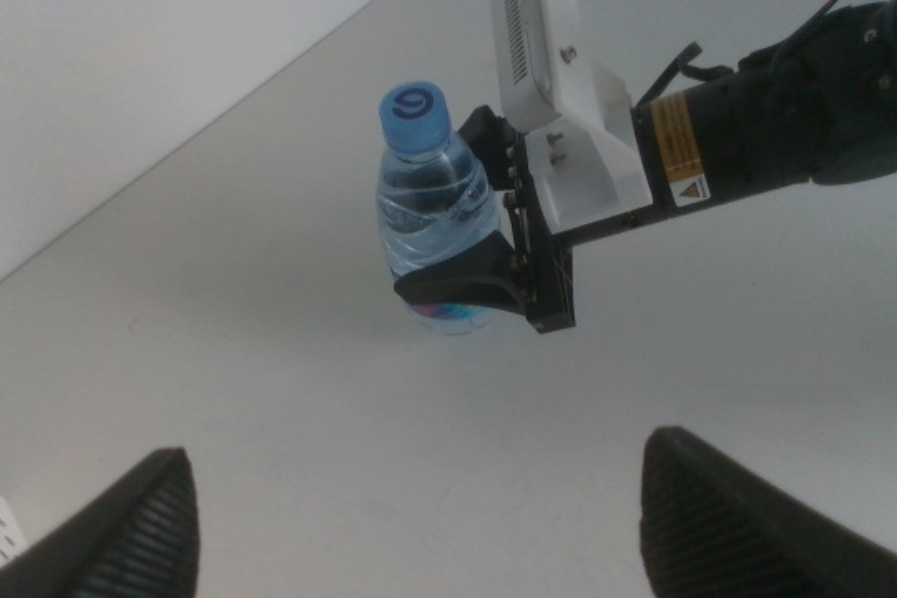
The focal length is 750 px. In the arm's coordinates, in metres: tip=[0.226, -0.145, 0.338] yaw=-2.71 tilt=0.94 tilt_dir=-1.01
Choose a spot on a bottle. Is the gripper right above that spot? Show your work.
Bottle: pixel (434, 190)
Spot straight below the gripper: below the picture
Offset right in the picture ~ -0.015 m
Offset up in the picture ~ 0.195 m
Picture right, in the arm's axes = (cos(yaw), sin(yaw)) = (cos(-2.71), sin(-2.71)) = (-0.908, -0.418)
Picture up, in the arm's axes = (-sin(yaw), cos(yaw)) = (0.418, -0.908)
Move = offset right * picture right + offset up * picture up = -0.015 * (-0.908, -0.418) + 0.195 * (0.418, -0.908) = (0.095, -0.171) m
Goal = tip + move = (0.226, -0.145) + (0.095, -0.171) = (0.321, -0.316) m
Distance to move = sqrt(0.095**2 + (-0.171)**2) = 0.196 m
Lined up (within 0.02 m)? 0.196 >= 0.02, so no
